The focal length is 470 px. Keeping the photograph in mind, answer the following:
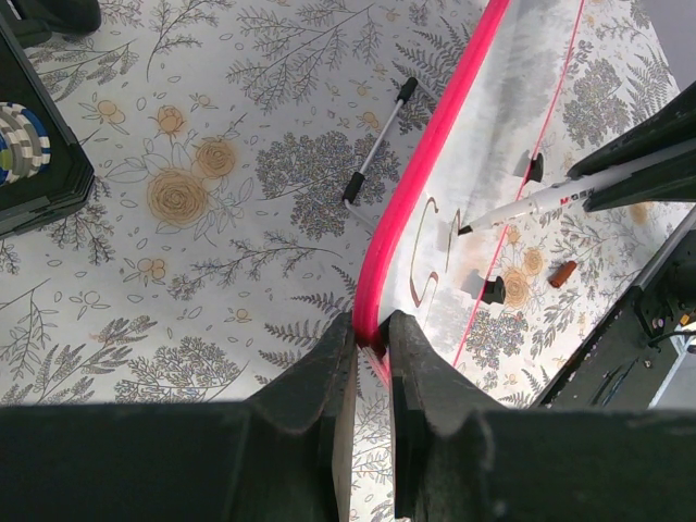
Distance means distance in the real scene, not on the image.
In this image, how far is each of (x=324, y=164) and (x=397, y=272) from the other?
0.896 feet

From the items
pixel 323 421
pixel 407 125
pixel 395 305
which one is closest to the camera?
pixel 323 421

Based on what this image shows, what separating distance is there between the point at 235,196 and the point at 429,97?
21.6 centimetres

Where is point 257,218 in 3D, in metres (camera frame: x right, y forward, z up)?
(-0.067, 0.358, 0.032)

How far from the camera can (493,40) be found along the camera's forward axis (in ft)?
0.480

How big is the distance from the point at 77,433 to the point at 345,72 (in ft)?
1.363

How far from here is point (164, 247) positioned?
327 millimetres

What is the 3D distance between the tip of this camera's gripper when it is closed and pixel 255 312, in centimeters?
21.5

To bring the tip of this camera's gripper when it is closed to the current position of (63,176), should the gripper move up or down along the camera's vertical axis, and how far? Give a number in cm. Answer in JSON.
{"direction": "up", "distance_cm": 6.6}

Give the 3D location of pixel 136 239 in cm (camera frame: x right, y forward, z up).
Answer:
(-13.9, 32.0, 1.4)

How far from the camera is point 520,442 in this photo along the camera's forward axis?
0.031 m

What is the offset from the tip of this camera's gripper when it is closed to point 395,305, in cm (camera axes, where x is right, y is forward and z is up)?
(0.4, -1.0, 0.7)

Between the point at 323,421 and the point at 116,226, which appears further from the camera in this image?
the point at 116,226

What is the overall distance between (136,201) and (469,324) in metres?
0.297

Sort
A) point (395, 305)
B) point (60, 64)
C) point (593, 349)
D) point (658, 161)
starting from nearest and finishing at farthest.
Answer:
point (395, 305)
point (658, 161)
point (60, 64)
point (593, 349)

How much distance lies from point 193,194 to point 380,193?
0.506ft

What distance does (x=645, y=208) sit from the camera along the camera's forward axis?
0.596 metres

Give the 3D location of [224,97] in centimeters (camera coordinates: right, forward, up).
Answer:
(-9.2, 35.9, 12.3)

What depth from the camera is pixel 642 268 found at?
22.73 inches

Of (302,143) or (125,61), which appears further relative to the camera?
(302,143)

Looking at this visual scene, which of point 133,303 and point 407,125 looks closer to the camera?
point 133,303

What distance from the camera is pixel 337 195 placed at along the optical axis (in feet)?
1.282

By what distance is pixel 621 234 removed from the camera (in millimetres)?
566

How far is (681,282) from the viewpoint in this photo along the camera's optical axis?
569 millimetres

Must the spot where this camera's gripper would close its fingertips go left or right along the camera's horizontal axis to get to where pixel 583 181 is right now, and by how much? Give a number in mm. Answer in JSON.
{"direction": "right", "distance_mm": 90}

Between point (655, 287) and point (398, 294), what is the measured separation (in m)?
0.574

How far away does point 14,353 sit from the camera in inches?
11.19
